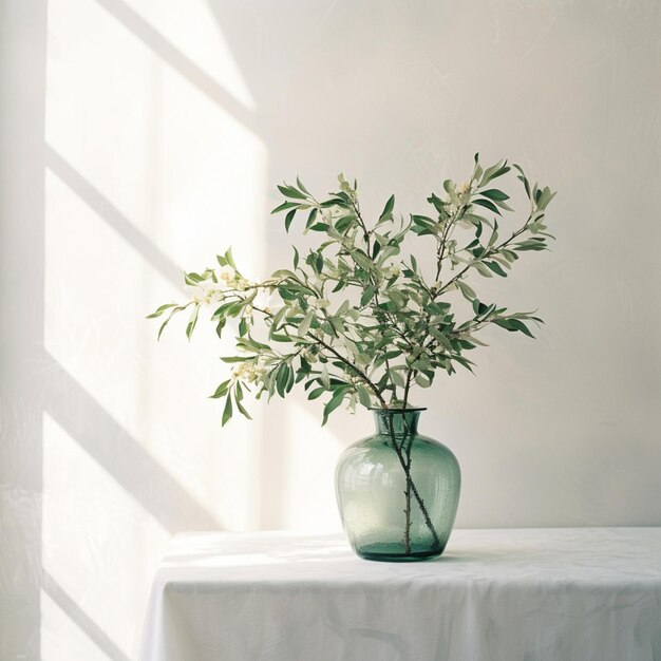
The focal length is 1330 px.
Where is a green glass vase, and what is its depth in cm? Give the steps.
Position in the image: (397, 490)
Edges: (396, 410), (399, 561)
Apparent size = √((399 − 396)² + (561 − 410)²) = 151 px
Actual size ≈ 24.7 cm
Depth = focal length × actual size ÷ apparent size = 1330 × 24.7 ÷ 151 = 217.6 cm
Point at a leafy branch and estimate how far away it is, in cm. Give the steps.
Position in the image: (369, 294)
Edges: (159, 335), (546, 227)
Apparent size = √((546 − 159)² + (335 − 227)²) = 402 px
Actual size ≈ 66.8 cm
Depth = focal length × actual size ÷ apparent size = 1330 × 66.8 ÷ 402 = 221.0 cm
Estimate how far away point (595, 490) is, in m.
2.585
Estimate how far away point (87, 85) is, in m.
2.557
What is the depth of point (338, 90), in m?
2.593
